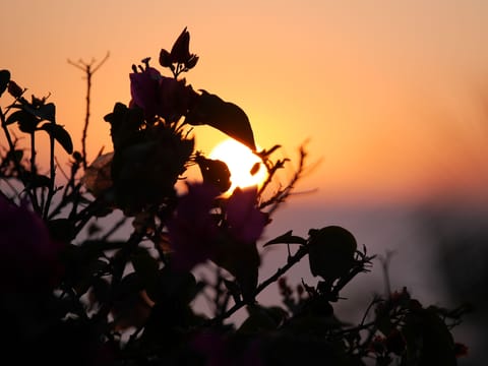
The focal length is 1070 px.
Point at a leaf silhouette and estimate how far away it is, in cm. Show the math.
Pixel: (222, 118)
Opposite edges: (195, 103), (253, 135)
Span in pixels = sqrt((253 - 195)^2 + (135 - 103)^2) = 66 px
Real span ≈ 3.9 cm
Distance = focal length * real span / span in pixels = 1070 * 3.9 / 66 = 63.2 cm
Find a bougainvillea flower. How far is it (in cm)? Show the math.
Pixel: (193, 227)
Opposite edges: (185, 269), (201, 183)
Span in pixels = sqrt((201 - 185)^2 + (269 - 183)^2) = 87 px
Real span ≈ 4.5 cm
Distance = focal length * real span / span in pixels = 1070 * 4.5 / 87 = 55.3 cm
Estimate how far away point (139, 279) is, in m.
0.674
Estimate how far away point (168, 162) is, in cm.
54.8
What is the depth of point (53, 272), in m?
0.533
